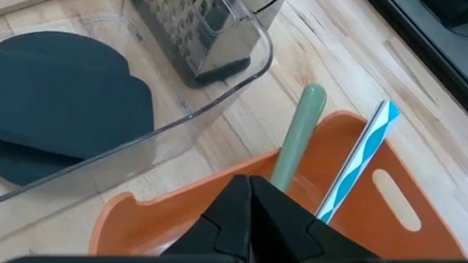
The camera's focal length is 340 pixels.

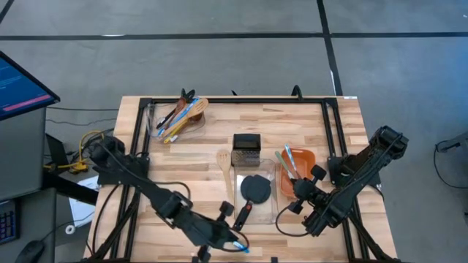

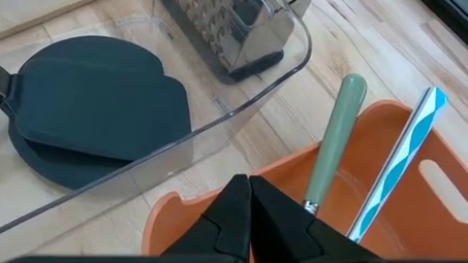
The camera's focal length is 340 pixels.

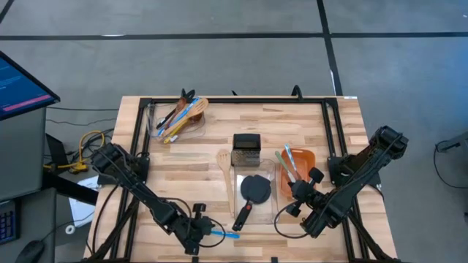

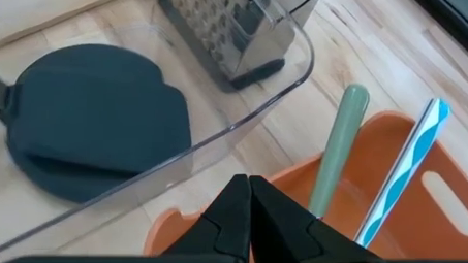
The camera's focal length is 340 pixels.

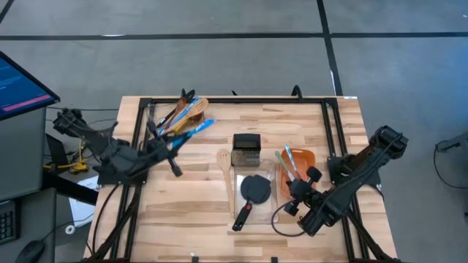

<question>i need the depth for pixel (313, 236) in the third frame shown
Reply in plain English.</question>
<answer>Looking through the camera, pixel (313, 236) in the third frame shown is about 0.07 m away.</answer>
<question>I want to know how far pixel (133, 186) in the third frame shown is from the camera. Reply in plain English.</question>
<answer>The camera depth at pixel (133, 186) in the third frame shown is 0.22 m.</answer>
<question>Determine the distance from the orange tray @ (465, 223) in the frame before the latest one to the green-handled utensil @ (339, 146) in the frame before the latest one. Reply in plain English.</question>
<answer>A string stretched from the orange tray @ (465, 223) in the frame before the latest one to the green-handled utensil @ (339, 146) in the frame before the latest one would measure 0.10 m.</answer>
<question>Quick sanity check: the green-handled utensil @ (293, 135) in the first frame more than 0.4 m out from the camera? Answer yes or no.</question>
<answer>No</answer>
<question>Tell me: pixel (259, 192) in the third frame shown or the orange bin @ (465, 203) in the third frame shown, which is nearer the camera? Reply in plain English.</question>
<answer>Between pixel (259, 192) in the third frame shown and the orange bin @ (465, 203) in the third frame shown, the one more in the foreground is pixel (259, 192) in the third frame shown.</answer>
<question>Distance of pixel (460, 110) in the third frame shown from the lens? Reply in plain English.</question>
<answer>The estimated depth of pixel (460, 110) in the third frame shown from the camera is 0.38 m.</answer>
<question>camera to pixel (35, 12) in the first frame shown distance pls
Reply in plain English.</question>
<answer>Measured from the camera, pixel (35, 12) in the first frame shown is 0.27 m away.</answer>
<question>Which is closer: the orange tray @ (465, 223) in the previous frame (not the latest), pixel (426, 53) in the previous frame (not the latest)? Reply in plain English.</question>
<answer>Of the two, the orange tray @ (465, 223) in the previous frame (not the latest) and pixel (426, 53) in the previous frame (not the latest), the one nearest the camera is the orange tray @ (465, 223) in the previous frame (not the latest).</answer>
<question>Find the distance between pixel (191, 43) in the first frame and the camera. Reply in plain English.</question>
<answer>The camera is separated from pixel (191, 43) in the first frame by 0.27 m.</answer>
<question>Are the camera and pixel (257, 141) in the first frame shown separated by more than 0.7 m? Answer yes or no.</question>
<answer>No</answer>
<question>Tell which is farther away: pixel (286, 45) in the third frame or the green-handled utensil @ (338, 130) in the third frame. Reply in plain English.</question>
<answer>Between pixel (286, 45) in the third frame and the green-handled utensil @ (338, 130) in the third frame, the more distant from the lens is pixel (286, 45) in the third frame.</answer>
